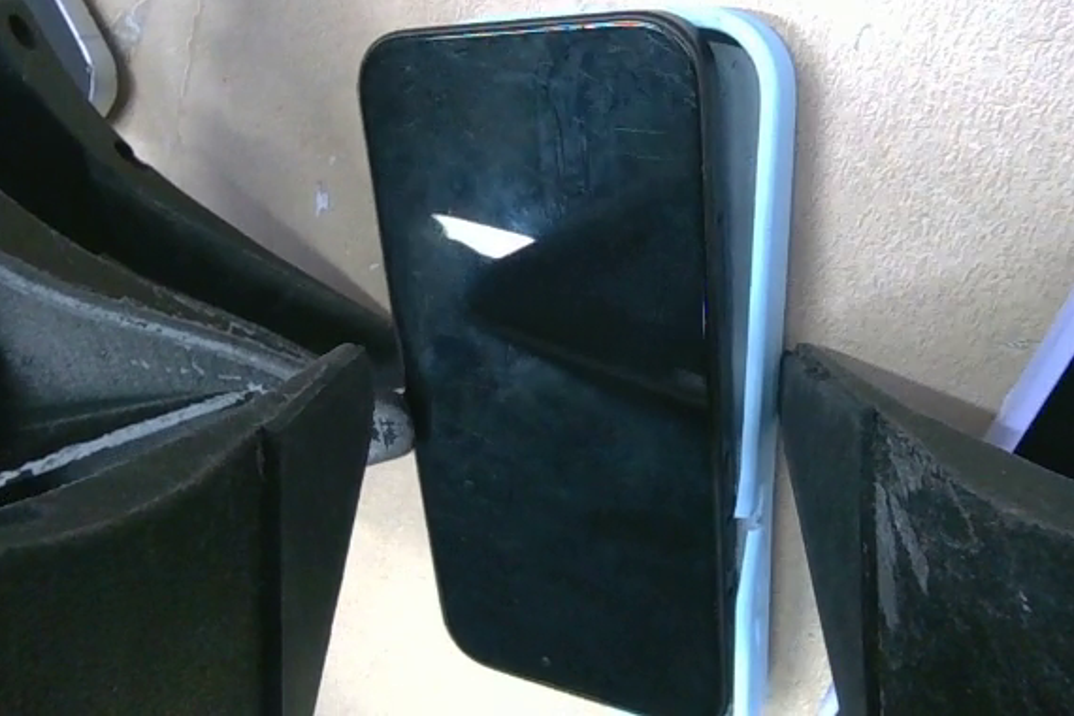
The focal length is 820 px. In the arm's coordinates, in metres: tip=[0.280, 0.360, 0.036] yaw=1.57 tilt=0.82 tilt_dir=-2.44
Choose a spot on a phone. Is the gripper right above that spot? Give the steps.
Phone: at (537, 117)
Going straight down, the gripper lands at: (586, 354)
Offset right in the image ≈ -0.009 m
Offset up in the image ≈ 0.043 m
Image right, in the arm's axes = (cos(yaw), sin(yaw)) = (cos(1.57), sin(1.57)) = (0.001, 1.000)
Image up, in the arm's axes = (-sin(yaw), cos(yaw)) = (-1.000, 0.001)
Move = offset right × image right + offset up × image up = -0.009 × (0.001, 1.000) + 0.043 × (-1.000, 0.001) = (-0.043, -0.009) m
Target = tip + move = (0.280, 0.360) + (-0.043, -0.009) = (0.237, 0.351) m
Distance to move = √((-0.043)² + (-0.009)²) = 0.044 m
Lined up (within 0.02 m)? 0.044 ≥ 0.02, so no
